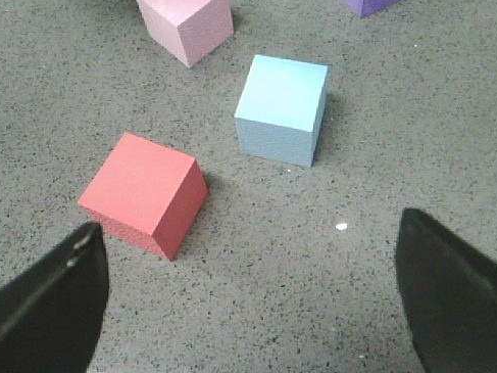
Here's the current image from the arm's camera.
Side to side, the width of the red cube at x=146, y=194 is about 8 cm.
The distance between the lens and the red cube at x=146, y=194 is 34 cm.
